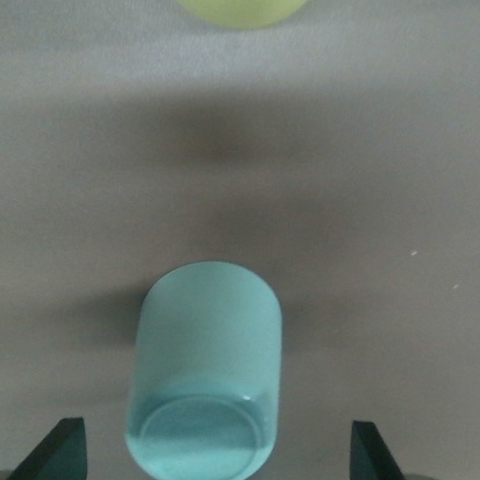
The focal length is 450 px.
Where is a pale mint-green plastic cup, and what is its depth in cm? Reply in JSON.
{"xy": [201, 423], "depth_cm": 15.6}
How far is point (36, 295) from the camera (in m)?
0.227
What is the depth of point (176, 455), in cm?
16.2
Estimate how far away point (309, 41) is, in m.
0.186
